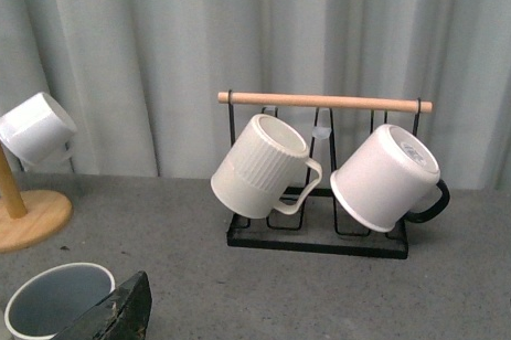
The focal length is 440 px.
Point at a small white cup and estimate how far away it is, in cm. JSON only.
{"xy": [36, 128], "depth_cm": 52.2}
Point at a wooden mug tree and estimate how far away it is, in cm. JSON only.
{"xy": [19, 220], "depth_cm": 58.7}
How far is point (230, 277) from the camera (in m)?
0.506
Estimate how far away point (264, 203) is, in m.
0.505
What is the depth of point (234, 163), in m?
0.491
